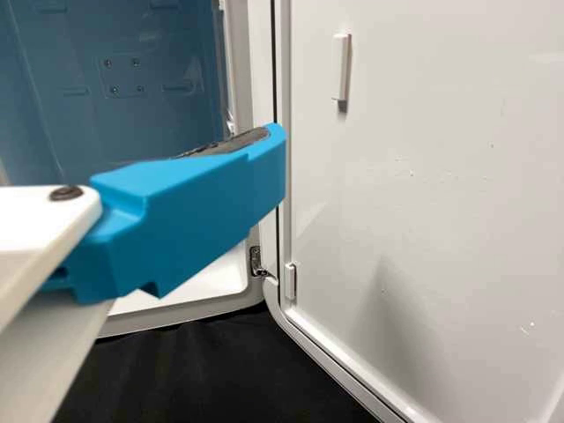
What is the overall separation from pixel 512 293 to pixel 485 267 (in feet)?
0.051

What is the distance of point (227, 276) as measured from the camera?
0.393 meters

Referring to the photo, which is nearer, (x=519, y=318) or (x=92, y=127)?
(x=519, y=318)

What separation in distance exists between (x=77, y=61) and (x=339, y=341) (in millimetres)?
411

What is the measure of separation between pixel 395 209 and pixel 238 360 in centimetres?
20.7

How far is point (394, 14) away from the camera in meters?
0.182

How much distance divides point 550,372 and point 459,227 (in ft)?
0.242

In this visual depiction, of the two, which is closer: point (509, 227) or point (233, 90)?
point (509, 227)

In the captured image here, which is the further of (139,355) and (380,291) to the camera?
(139,355)

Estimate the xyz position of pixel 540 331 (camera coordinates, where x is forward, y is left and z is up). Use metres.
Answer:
(0.171, -0.116, -0.053)

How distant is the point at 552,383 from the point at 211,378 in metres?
0.242

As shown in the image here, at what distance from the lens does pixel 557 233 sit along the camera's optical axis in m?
0.154

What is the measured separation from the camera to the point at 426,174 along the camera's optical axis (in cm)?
19.3

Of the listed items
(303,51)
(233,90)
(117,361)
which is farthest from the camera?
(117,361)

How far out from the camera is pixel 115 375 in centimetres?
33.1

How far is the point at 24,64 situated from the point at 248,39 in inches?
11.93

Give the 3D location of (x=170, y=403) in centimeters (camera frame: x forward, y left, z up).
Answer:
(30.7, 8.5, -15.1)

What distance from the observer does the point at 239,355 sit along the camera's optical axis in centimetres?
34.4

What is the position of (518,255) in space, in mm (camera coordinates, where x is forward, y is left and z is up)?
(169, -105, -19)

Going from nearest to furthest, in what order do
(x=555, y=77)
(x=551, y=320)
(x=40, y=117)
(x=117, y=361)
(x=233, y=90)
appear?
(x=555, y=77) → (x=551, y=320) → (x=233, y=90) → (x=117, y=361) → (x=40, y=117)

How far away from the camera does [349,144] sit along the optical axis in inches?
8.98

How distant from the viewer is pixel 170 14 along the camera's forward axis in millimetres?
440

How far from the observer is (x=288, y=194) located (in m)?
0.291
